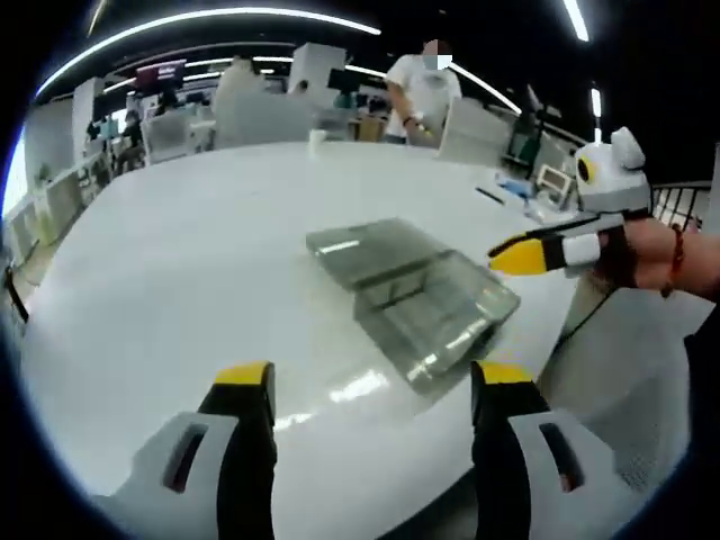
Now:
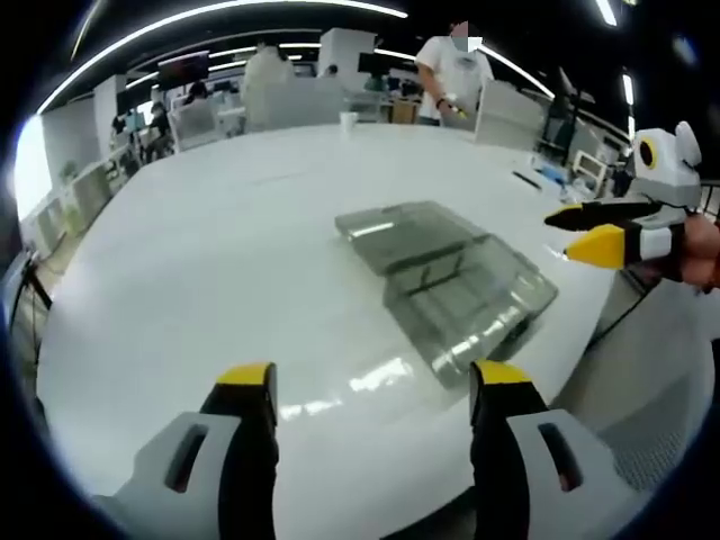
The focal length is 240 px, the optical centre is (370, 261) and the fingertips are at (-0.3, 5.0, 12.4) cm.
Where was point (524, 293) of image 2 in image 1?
[488, 303]
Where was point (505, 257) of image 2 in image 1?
[468, 270]
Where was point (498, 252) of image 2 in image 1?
[462, 266]
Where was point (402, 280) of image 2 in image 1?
[371, 295]
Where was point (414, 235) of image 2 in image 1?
[381, 252]
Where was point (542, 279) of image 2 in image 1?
[505, 290]
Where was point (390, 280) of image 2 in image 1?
[360, 295]
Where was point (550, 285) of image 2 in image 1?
[513, 295]
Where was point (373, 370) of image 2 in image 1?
[348, 380]
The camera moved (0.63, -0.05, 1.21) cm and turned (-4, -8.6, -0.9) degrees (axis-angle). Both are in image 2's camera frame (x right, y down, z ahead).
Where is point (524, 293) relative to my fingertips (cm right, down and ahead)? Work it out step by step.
Match in image 1: (488, 303)
Lens distortion: too large to triangulate
Depth by eye ~ 24.3 cm
Right of the camera ~ 18.6 cm
Down from the camera ~ 3.8 cm
From the fingertips = (right, down, depth) - fingertips = (18.6, 3.8, 24.3) - (-0.3, 5.0, 12.4) = (18.9, -1.2, 11.9) cm
Between the fingers? no
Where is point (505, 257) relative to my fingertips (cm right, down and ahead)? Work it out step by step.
Match in image 1: (468, 270)
Lens distortion: too large to triangulate
Depth by eye ~ 26.0 cm
Right of the camera ~ 16.6 cm
Down from the camera ~ -0.5 cm
From the fingertips = (right, down, depth) - fingertips = (16.6, -0.5, 26.0) - (-0.3, 5.0, 12.4) = (16.9, -5.5, 13.6) cm
Between the fingers? no
